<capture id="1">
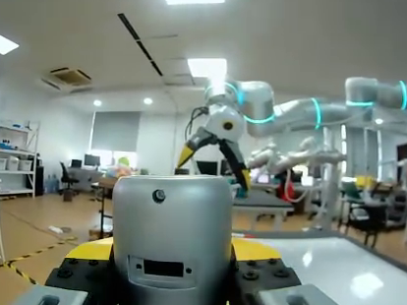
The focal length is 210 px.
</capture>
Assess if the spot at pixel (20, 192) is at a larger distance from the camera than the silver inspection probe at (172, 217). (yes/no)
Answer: yes
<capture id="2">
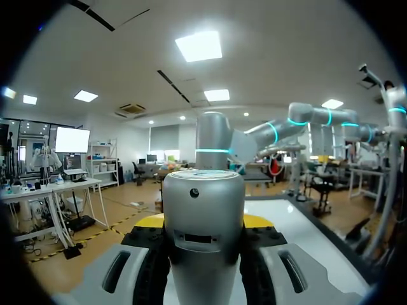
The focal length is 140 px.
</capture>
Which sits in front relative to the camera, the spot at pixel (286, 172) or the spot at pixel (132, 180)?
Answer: spot at pixel (286, 172)
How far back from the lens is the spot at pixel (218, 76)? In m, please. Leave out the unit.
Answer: 2.37
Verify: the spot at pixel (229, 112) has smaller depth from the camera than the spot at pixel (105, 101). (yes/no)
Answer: no
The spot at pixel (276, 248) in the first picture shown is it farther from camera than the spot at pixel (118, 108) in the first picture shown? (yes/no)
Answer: no
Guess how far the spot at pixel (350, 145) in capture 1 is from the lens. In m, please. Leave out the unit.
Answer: 4.04
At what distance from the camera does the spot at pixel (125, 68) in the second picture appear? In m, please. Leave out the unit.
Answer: 1.66
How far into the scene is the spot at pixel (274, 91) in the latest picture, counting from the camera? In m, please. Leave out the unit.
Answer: 2.78
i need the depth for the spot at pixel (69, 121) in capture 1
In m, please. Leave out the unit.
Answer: 4.81
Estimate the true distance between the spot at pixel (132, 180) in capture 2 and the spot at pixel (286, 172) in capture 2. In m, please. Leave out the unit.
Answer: 6.17
